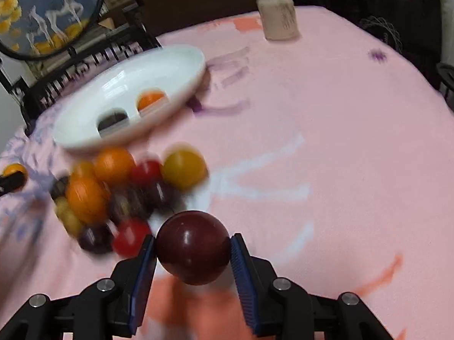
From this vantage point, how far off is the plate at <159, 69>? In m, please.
0.378 m
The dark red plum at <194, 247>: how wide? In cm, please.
3.9 cm
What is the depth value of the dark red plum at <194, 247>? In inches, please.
4.1 in
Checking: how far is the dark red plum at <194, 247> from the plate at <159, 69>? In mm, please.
359 mm
